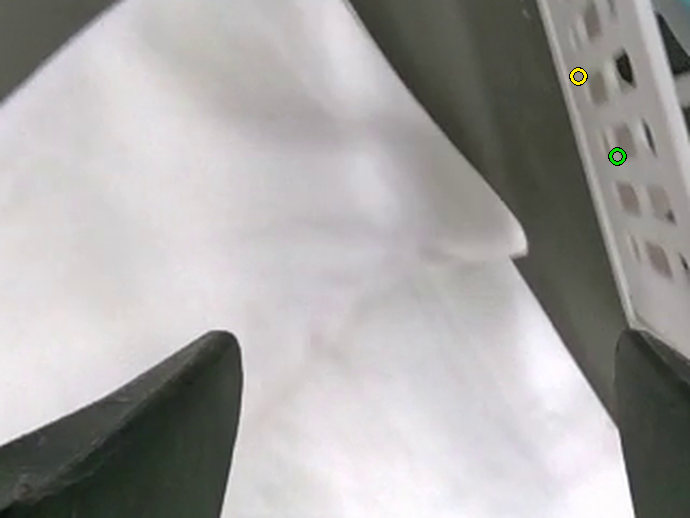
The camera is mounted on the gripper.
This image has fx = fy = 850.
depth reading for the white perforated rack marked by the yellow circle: 18.3 cm
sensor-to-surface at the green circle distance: 16.9 cm
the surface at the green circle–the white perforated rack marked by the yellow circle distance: 2.5 cm
